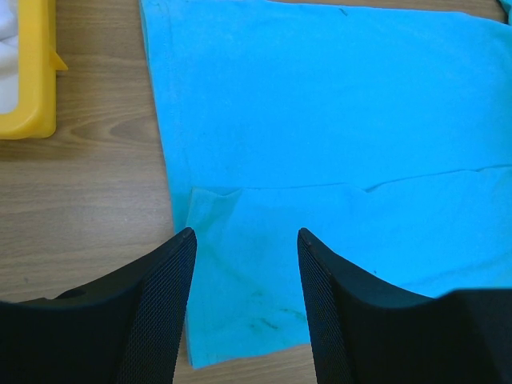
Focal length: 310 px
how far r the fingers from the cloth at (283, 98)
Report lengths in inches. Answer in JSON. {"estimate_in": 6.5}
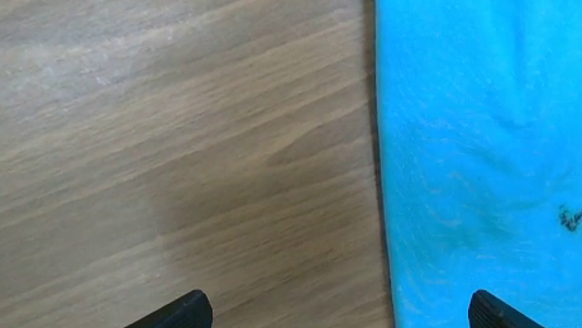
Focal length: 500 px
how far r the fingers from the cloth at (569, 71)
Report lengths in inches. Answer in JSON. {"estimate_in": 5.1}
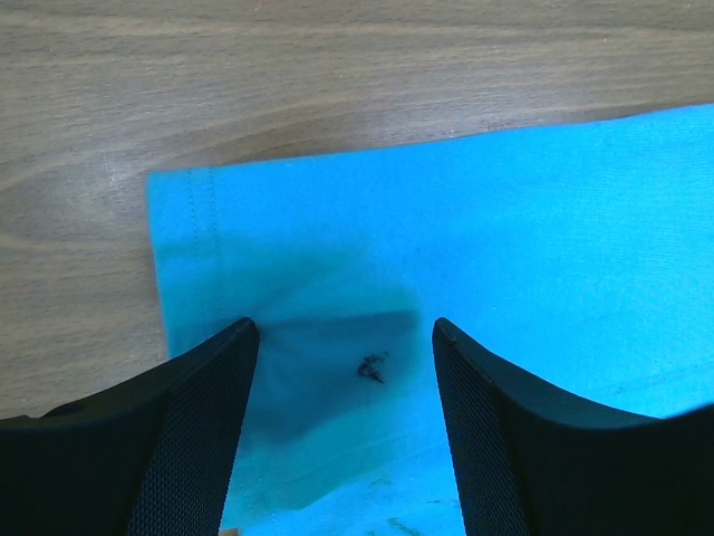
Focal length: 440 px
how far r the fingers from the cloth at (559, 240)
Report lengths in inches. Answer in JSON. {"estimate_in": 3.7}
